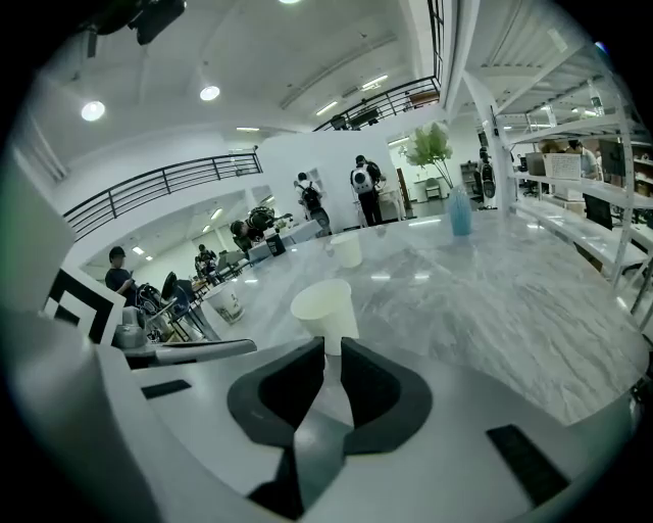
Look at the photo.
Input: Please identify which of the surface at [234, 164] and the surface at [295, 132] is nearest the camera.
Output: surface at [234, 164]
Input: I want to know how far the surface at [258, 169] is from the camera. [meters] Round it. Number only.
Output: 4.7
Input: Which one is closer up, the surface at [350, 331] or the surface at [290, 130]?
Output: surface at [350, 331]
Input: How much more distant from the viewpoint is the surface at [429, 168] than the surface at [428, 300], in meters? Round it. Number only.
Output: 3.9
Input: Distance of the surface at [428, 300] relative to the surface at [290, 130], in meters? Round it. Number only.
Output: 8.7
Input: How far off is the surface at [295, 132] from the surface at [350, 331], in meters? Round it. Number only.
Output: 9.0
